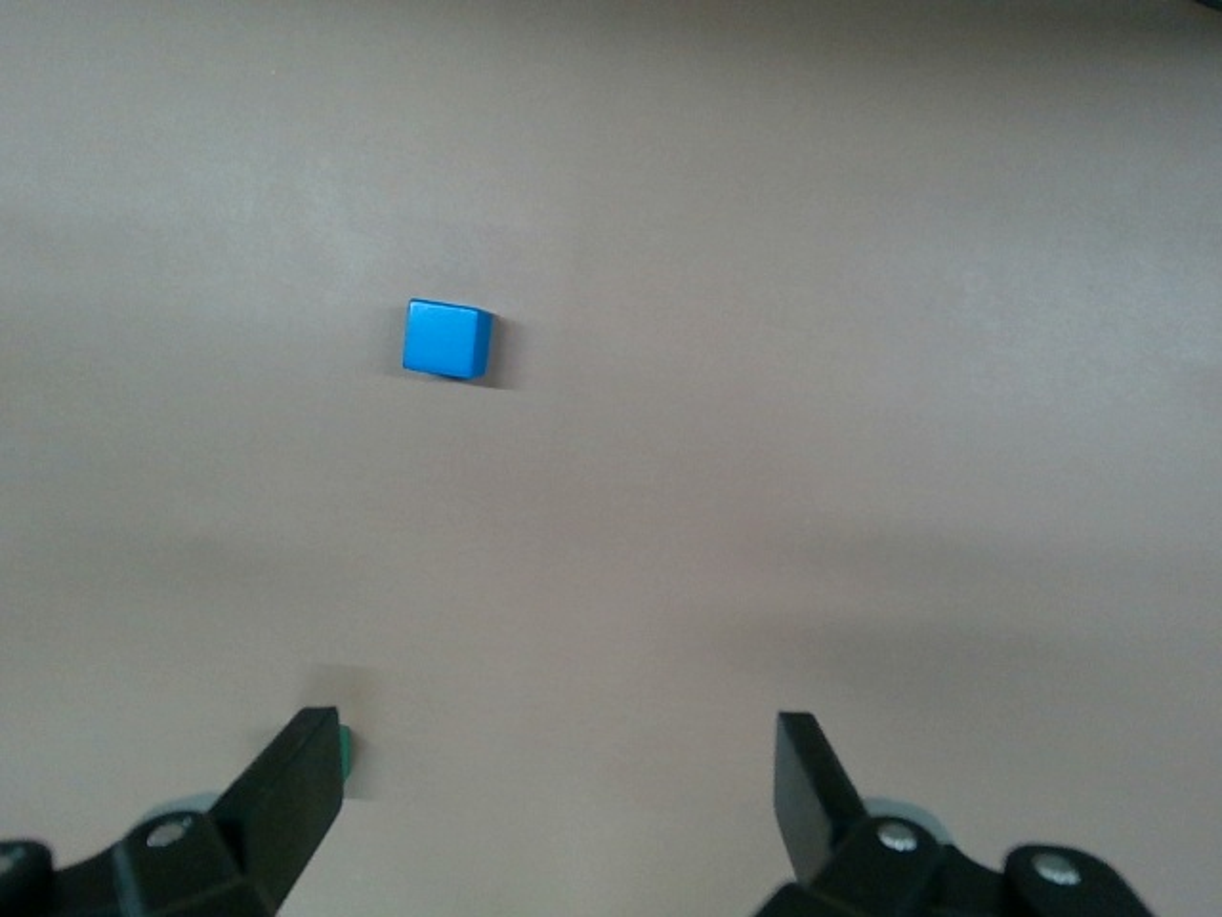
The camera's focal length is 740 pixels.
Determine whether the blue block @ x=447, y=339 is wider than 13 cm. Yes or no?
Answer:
no
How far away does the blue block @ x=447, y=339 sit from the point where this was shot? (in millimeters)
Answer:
521
